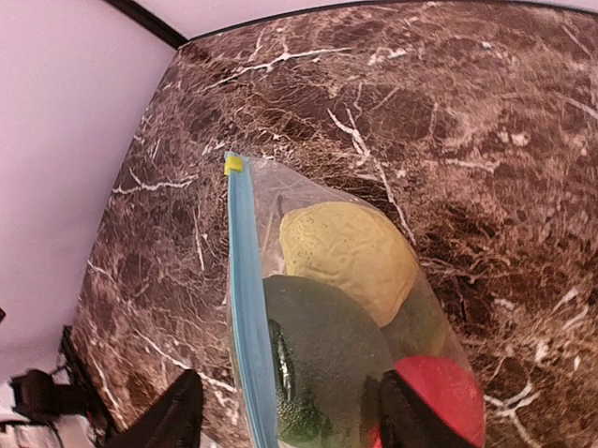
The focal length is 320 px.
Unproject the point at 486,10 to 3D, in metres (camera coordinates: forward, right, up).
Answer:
(0.249, 0.202, 0.226)

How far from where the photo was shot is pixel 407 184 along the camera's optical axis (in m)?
0.261

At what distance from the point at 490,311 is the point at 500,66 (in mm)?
217

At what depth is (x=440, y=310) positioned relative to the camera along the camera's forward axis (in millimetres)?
220

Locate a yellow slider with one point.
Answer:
(233, 165)

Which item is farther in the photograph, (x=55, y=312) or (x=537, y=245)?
(x=55, y=312)

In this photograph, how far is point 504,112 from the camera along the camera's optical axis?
22.5cm

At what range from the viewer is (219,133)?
1.370 ft

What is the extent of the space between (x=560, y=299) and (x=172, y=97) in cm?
62.9

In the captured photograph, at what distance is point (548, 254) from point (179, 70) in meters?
0.648

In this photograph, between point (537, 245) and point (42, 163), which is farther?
point (42, 163)

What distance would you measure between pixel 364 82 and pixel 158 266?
13.93 inches

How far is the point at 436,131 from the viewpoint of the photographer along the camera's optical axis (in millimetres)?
256

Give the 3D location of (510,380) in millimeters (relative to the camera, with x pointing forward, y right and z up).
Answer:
(176, 151, -111)

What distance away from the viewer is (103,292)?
0.499 meters

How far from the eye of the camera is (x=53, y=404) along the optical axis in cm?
37.2

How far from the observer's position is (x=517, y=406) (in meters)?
0.167

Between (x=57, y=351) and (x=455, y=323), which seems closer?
(x=455, y=323)
